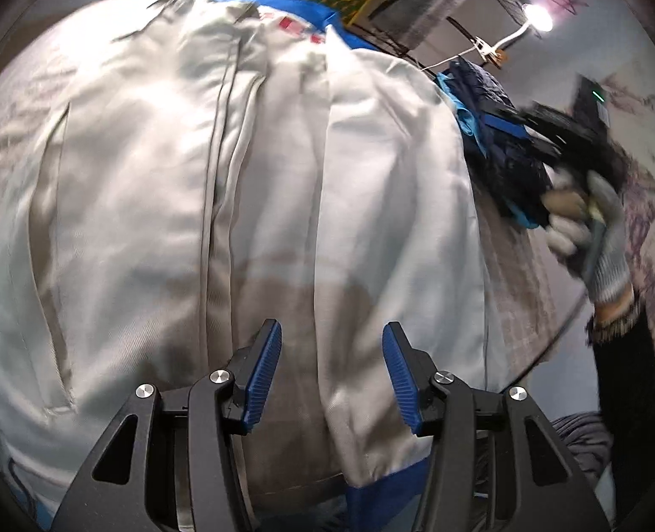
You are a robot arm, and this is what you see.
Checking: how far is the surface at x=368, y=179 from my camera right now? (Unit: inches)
Depth: 6.9 inches.
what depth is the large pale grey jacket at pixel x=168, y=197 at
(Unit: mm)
I'd say 101 millimeters.
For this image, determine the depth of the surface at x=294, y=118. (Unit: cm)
About 17.8 centimeters.
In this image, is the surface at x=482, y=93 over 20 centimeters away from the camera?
Yes.
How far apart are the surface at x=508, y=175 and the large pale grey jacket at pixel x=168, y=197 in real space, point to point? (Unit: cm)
It comes to 41.1 centimeters.
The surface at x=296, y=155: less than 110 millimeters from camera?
No.
